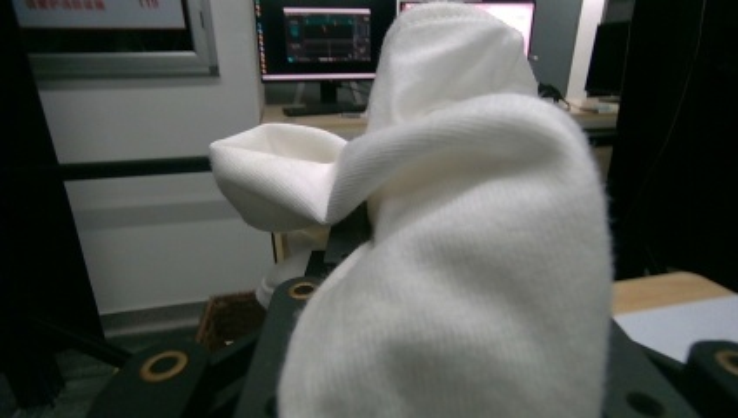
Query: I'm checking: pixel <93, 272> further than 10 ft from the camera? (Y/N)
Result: N
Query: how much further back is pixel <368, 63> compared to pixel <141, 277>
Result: roughly 1.1 ft
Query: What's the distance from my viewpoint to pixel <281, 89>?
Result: roughly 6.3 ft
